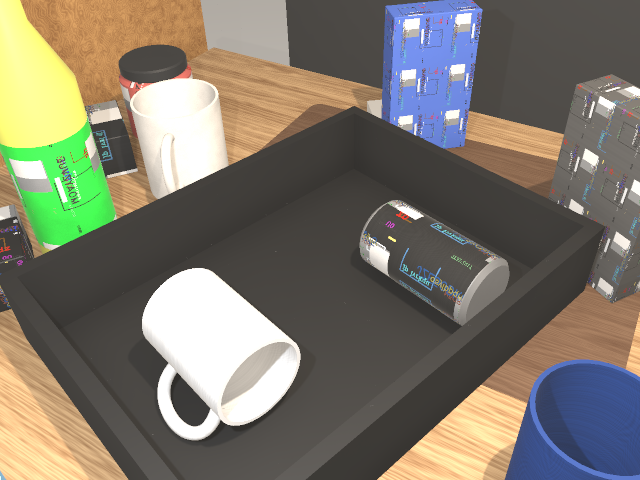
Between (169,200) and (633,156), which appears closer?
(633,156)

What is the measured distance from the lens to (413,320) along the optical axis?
0.55 m

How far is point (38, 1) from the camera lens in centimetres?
76.9

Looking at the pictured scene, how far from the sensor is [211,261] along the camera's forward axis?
24.42 inches

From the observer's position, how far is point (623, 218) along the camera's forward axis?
0.52m

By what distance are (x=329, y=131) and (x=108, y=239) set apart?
0.26m

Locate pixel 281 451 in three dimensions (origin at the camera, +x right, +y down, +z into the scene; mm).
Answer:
(-28, 153, 459)

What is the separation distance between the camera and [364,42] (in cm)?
113.4

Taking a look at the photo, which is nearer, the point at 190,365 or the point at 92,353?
the point at 190,365

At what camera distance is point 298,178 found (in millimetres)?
680

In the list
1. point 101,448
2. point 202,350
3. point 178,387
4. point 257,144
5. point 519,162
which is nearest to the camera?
point 202,350

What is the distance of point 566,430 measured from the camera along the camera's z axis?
0.42 m

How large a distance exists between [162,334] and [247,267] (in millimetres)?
164

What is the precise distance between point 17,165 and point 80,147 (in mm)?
52

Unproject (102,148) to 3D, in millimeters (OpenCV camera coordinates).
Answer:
(-247, -104, 719)

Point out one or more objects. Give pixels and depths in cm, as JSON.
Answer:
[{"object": "box", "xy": [430, 68], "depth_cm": 69.8}, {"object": "can", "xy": [433, 260], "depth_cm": 52.5}]

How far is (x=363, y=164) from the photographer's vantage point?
0.72 meters

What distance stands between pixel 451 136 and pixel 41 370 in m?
0.51
